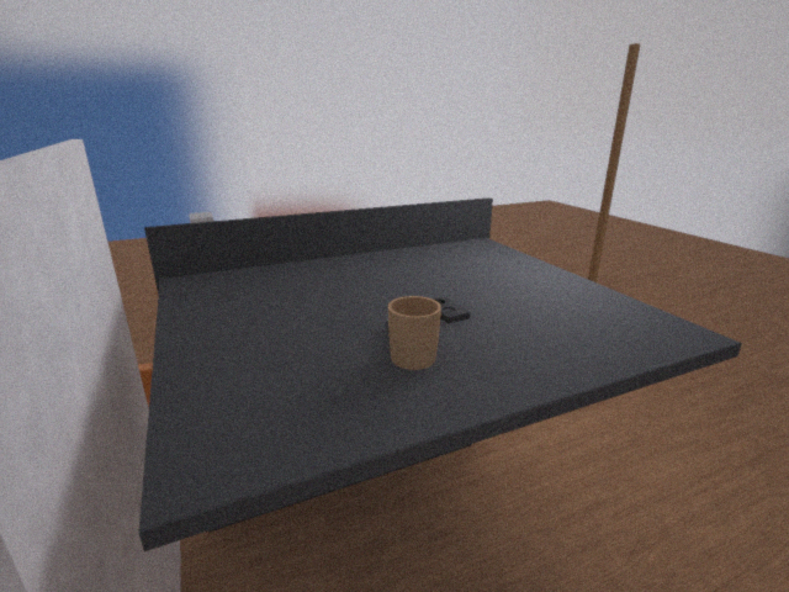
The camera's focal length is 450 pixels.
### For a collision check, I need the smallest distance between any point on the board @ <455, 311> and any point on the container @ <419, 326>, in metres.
0.11

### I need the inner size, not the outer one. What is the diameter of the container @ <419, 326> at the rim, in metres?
0.07

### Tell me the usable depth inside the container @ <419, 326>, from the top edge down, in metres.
0.09

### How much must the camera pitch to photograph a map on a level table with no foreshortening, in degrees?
68

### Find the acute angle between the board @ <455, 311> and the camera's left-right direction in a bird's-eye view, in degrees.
62

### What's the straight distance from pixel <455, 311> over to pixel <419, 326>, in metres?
0.22

